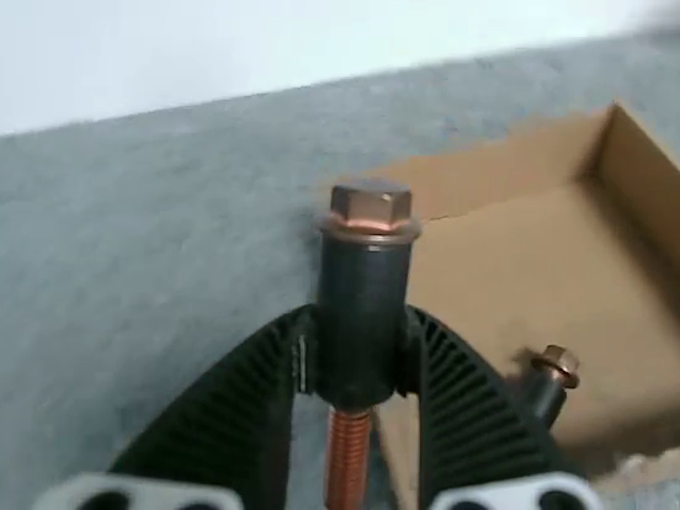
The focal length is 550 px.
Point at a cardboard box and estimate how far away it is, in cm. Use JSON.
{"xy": [570, 238], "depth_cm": 28.4}
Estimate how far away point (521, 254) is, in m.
0.28
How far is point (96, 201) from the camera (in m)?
0.35
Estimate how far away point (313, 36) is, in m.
0.38
